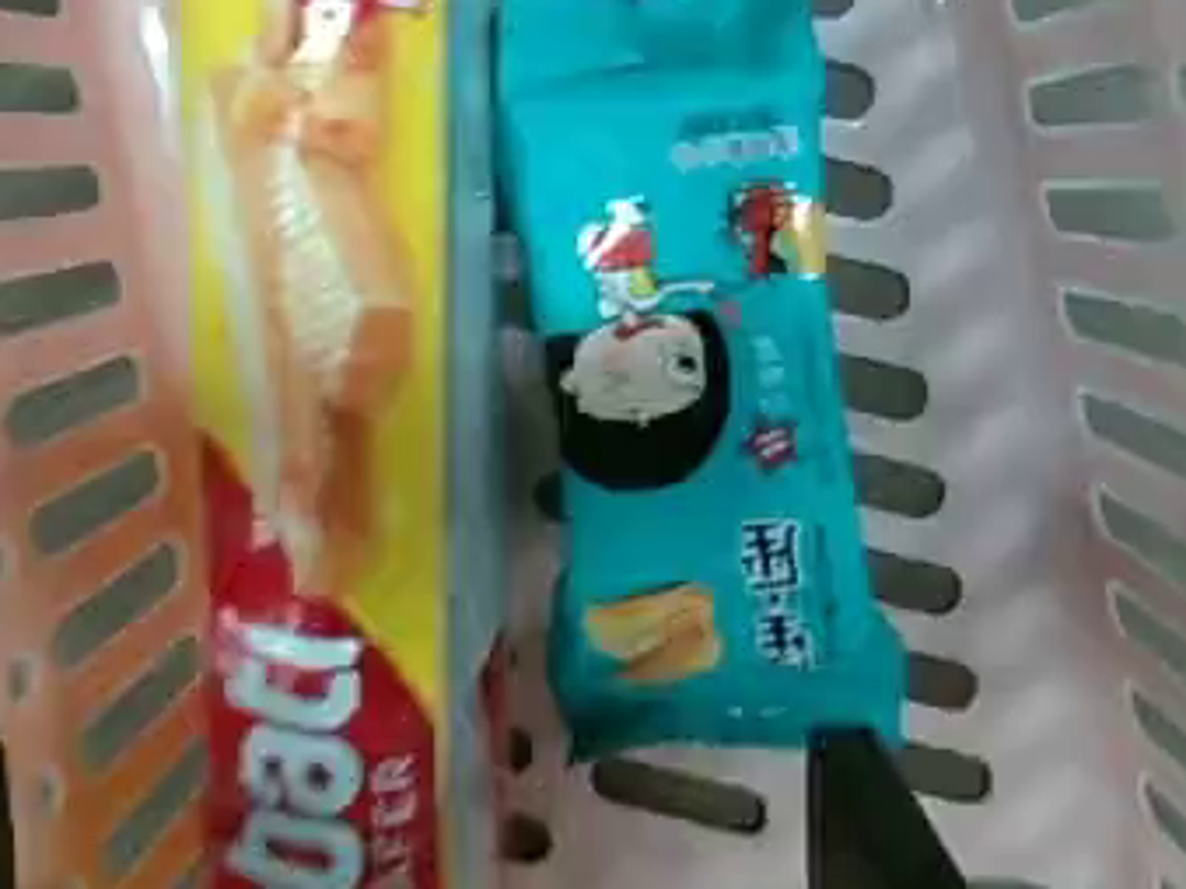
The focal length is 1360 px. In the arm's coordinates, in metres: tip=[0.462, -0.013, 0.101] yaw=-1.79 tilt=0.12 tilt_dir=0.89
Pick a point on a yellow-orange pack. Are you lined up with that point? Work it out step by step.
Yellow-orange pack: at (320, 365)
Spot straight below the gripper: (423, 731)
Offset right in the picture ≈ -0.011 m
Offset up in the picture ≈ 0.044 m
Picture right, in the arm's axes = (cos(yaw), sin(yaw)) = (cos(-1.79), sin(-1.79)) = (-0.217, -0.976)
Picture up, in the arm's axes = (-sin(yaw), cos(yaw)) = (0.976, -0.217)
Move = offset right * picture right + offset up * picture up = -0.011 * (-0.217, -0.976) + 0.044 * (0.976, -0.217) = (0.045, 0.001) m
Target = tip + move = (0.462, -0.013) + (0.045, 0.001) = (0.507, -0.012) m
Length of the move = sqrt(0.045^2 + 0.001^2) = 0.045 m
Lined up (within 0.02 m)? 0.045 >= 0.02, so no
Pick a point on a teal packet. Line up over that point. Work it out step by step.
Teal packet: at (704, 365)
Spot straight below the gripper: (423, 731)
Offset right in the picture ≈ 0.035 m
Offset up in the picture ≈ 0.035 m
Picture right, in the arm's axes = (cos(yaw), sin(yaw)) = (cos(-1.79), sin(-1.79)) = (-0.217, -0.976)
Picture up, in the arm's axes = (-sin(yaw), cos(yaw)) = (0.976, -0.217)
Move = offset right * picture right + offset up * picture up = 0.035 * (-0.217, -0.976) + 0.035 * (0.976, -0.217) = (0.027, -0.042) m
Target = tip + move = (0.462, -0.013) + (0.027, -0.042) = (0.489, -0.055) m
Length of the move = sqrt(0.027^2 + (-0.042)^2) = 0.050 m
Lined up already (within 0.02 m)? 0.050 >= 0.02, so no
